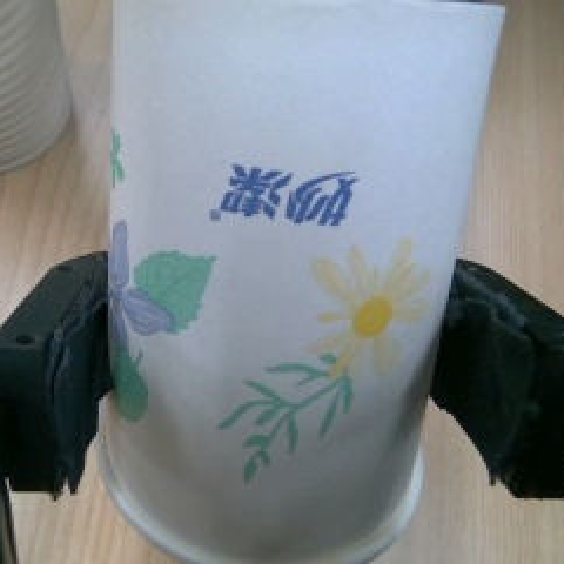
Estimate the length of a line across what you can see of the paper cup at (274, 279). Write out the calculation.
Actual size ~ 5.1 cm
Edge pixels: (112, 274), (448, 285)
Apparent size = sqrt((448 - 112)**2 + (285 - 274)**2) = 336 px
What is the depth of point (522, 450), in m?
0.072
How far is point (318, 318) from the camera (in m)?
0.069
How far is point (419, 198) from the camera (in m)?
0.067
